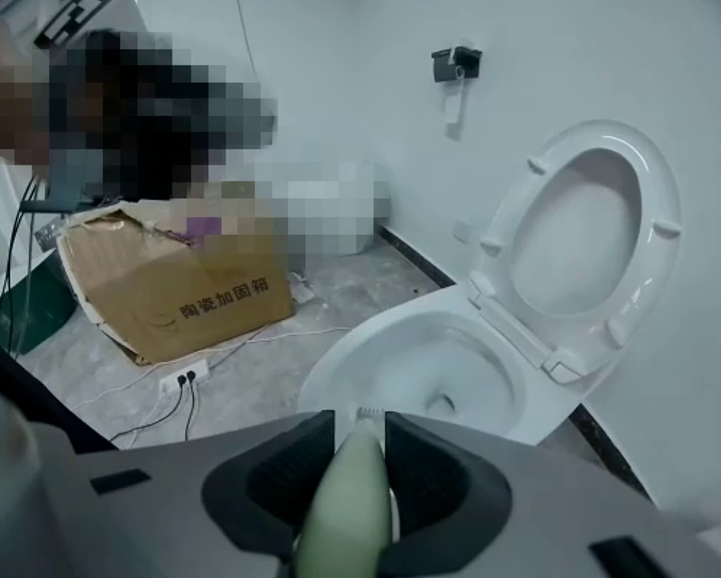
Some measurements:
Estimate depth: the spot at pixel (271, 355). Round it. Write numbers in words.
Answer: Eighty-three centimetres
For this image, is the spot at pixel (385, 373) less than 30 centimetres away from the camera? Reply YES or NO.
Answer: NO
The spot at pixel (251, 449) and the spot at pixel (342, 258): which is further from the camera?
Answer: The spot at pixel (342, 258)
whats closer to the camera the spot at pixel (508, 325) or the spot at pixel (327, 261)
Answer: The spot at pixel (508, 325)
What's the range from the camera to the spot at pixel (404, 119)? Round it. Write numbers in words.
Answer: One hundred eight centimetres
